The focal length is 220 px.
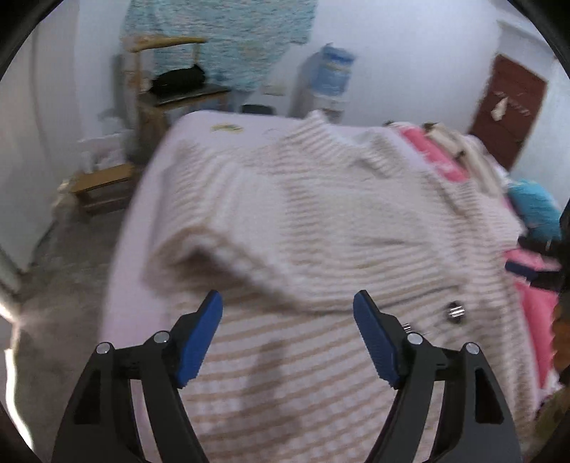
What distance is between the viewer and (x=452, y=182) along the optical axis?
369 mm

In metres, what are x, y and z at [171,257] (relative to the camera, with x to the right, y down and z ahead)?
(-0.085, 0.013, 0.150)

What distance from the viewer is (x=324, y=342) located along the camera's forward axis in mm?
140

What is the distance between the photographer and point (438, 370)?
5.2cm

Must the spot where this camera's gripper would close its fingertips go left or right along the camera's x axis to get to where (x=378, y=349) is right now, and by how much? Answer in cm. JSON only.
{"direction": "right", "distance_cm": 3.6}

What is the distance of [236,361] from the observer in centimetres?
12.2

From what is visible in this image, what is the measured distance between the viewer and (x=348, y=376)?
124 mm

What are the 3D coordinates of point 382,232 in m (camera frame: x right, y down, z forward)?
(0.102, -0.009, 0.215)

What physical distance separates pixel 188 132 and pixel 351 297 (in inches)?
13.27

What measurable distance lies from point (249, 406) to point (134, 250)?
0.154 m

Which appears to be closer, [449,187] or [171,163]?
[171,163]

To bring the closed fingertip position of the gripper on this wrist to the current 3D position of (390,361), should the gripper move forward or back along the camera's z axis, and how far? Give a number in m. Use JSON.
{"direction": "back", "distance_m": 0.071}

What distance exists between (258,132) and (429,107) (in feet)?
6.374

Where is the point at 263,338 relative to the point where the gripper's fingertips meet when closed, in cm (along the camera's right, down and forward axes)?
(-1.4, 2.9, 0.4)

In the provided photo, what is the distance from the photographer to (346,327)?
149mm

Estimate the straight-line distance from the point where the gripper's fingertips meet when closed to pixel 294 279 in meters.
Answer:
0.025

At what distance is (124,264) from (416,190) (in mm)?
395

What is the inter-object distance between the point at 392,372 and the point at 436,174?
1.559ft

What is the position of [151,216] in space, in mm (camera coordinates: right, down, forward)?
(-131, -24, 188)

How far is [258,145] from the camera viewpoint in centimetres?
31.4

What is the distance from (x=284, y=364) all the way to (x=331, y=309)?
0.054 metres

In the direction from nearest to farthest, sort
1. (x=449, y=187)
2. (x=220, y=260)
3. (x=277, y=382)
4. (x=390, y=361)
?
1. (x=390, y=361)
2. (x=277, y=382)
3. (x=220, y=260)
4. (x=449, y=187)

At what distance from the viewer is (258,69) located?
3.542ft

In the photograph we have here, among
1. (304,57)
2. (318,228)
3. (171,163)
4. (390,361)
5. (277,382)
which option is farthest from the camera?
(304,57)

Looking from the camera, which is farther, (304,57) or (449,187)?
(304,57)

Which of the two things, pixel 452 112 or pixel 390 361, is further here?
pixel 452 112

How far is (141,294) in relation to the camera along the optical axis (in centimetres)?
13.9
